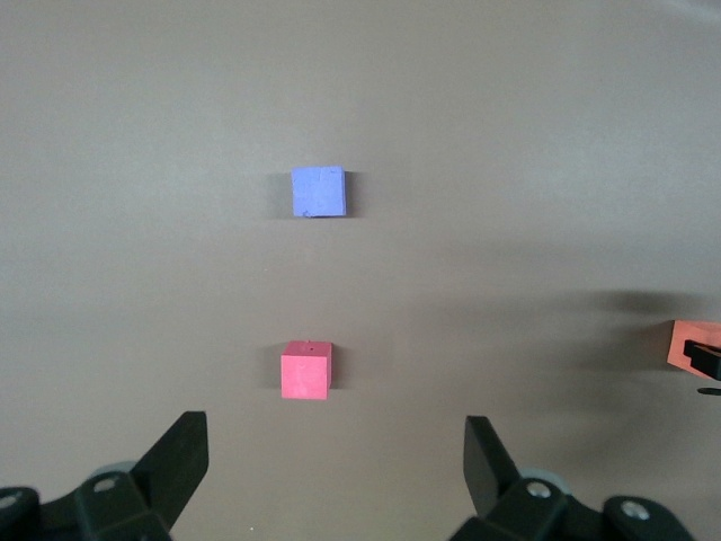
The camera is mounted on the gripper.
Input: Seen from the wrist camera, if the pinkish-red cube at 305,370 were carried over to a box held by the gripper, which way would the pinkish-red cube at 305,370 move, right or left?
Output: right
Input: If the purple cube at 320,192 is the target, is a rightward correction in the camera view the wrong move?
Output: yes
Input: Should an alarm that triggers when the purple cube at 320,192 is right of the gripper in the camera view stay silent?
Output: yes
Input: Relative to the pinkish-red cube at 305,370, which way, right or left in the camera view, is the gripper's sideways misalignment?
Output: right
